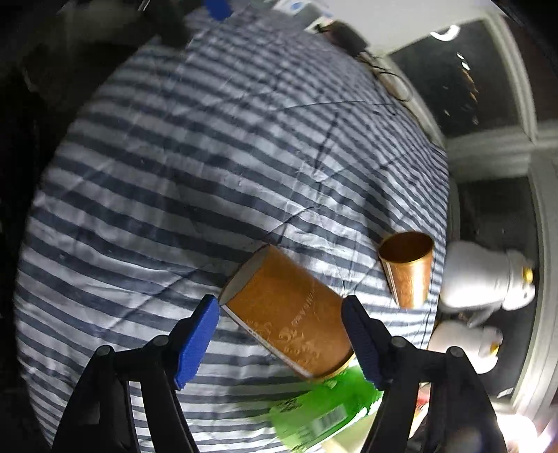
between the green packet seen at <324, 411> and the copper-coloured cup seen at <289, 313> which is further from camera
the green packet
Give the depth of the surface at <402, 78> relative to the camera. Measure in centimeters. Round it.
37 cm
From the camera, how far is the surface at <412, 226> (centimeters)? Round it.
31 cm
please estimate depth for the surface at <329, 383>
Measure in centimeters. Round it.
18 cm
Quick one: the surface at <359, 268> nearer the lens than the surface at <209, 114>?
no
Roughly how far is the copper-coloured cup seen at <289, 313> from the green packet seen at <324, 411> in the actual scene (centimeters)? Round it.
12 cm
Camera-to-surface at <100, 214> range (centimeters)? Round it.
11 cm
